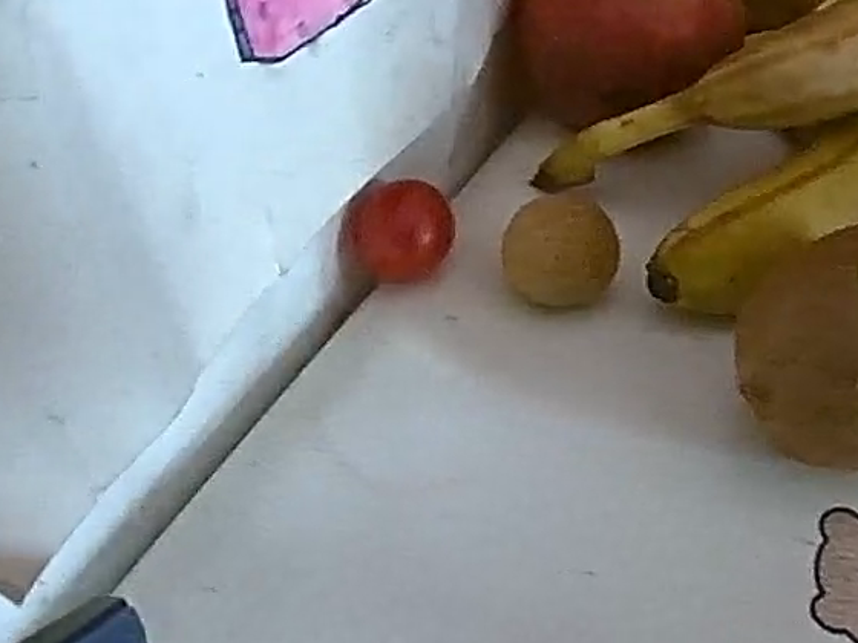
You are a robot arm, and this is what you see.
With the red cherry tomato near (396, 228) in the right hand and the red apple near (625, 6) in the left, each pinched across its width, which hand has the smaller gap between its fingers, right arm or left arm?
right arm

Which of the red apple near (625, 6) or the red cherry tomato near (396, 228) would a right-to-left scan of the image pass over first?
the red apple

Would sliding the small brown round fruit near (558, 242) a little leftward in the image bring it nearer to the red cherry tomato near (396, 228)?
yes

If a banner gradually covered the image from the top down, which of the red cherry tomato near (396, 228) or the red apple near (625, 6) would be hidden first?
the red apple

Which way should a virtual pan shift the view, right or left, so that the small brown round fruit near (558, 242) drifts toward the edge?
left

